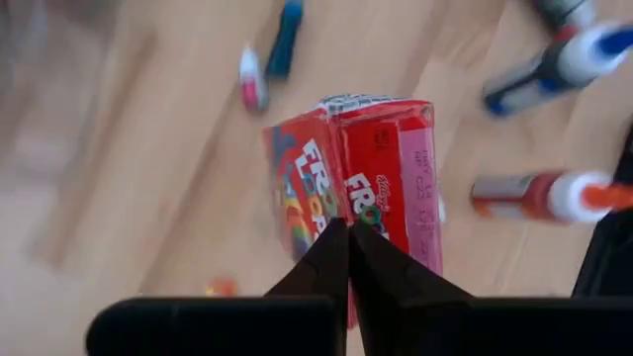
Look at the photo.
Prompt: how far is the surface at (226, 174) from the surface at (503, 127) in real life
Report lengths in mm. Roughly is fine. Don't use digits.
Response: Two hundred forty-two millimetres.

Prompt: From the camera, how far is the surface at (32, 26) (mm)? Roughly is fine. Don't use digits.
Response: Two hundred forty-six millimetres.

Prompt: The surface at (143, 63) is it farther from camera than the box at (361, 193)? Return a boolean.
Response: True

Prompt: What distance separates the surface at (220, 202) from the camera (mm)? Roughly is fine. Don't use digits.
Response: Two hundred fifty-five millimetres.

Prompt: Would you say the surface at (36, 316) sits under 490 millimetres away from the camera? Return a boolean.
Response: True

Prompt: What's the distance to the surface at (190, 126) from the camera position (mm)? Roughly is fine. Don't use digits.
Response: Two hundred fifty-five millimetres.

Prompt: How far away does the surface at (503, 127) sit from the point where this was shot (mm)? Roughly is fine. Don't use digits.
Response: Two hundred eighty millimetres.

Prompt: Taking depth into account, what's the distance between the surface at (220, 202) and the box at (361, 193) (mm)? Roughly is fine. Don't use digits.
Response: One hundred seventy-eight millimetres.

